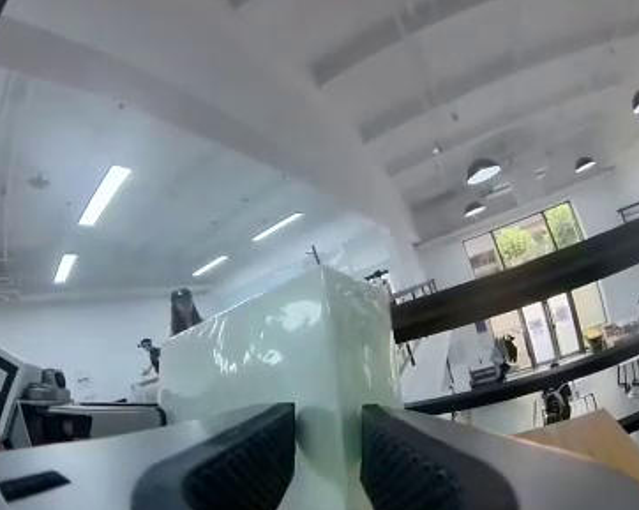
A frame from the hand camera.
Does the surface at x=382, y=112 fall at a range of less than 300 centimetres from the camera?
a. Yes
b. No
b
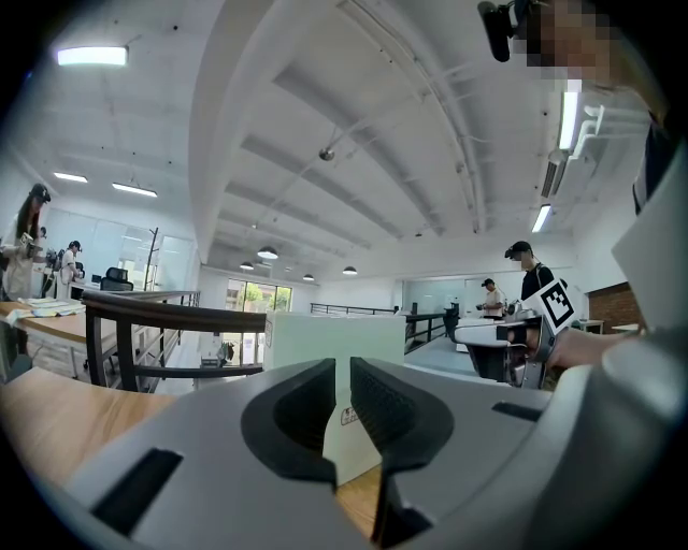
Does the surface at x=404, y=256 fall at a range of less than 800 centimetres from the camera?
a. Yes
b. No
a
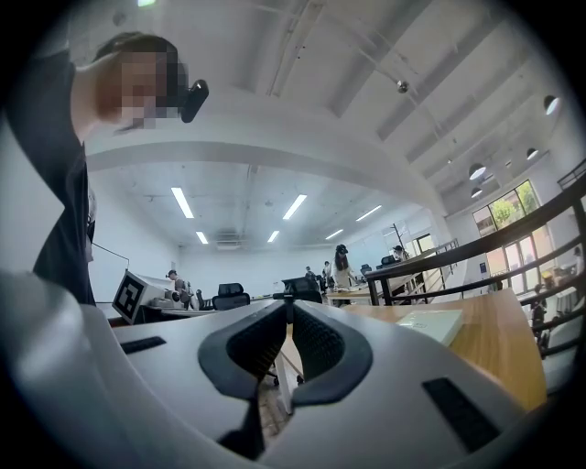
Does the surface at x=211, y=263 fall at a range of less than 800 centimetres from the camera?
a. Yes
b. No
a
